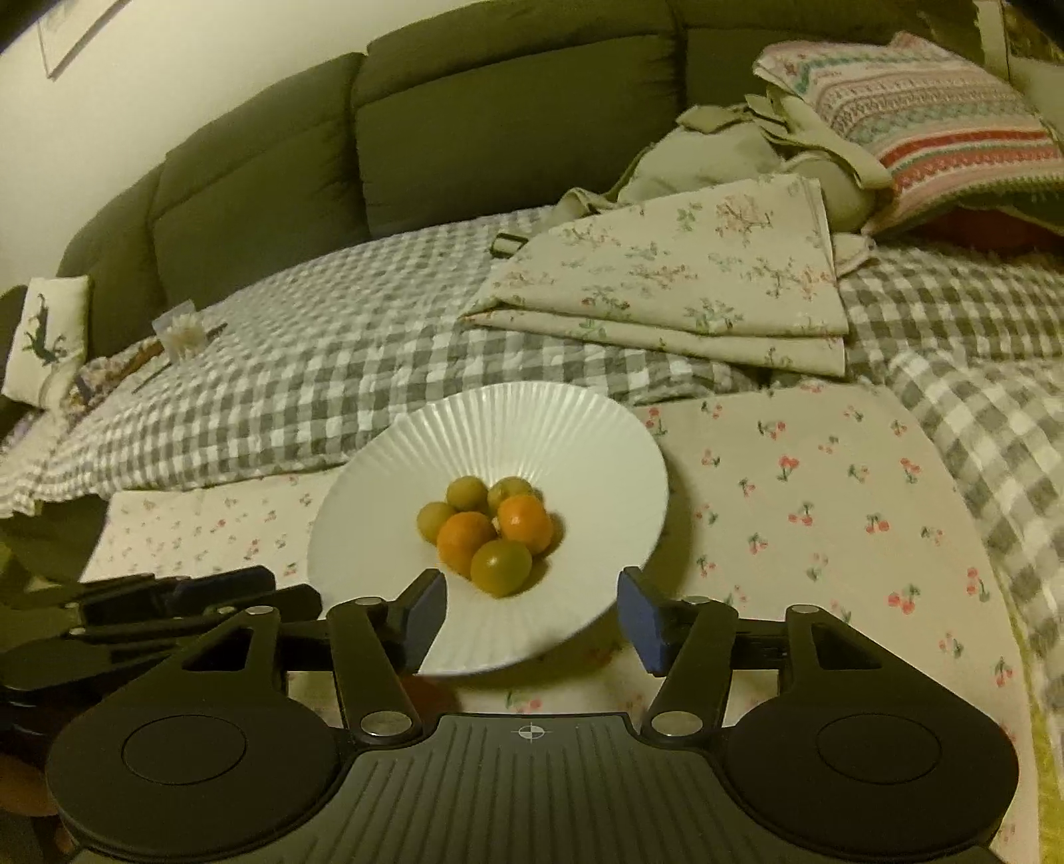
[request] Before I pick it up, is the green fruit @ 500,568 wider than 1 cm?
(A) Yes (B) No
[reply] A
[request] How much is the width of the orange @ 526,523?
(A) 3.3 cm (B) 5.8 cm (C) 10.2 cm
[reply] A
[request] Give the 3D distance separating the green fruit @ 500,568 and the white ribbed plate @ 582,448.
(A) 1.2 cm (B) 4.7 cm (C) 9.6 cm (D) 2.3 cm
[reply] C
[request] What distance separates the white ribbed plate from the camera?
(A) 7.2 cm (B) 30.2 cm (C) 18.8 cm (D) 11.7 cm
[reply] B
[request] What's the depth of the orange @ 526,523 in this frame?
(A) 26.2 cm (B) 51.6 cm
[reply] A
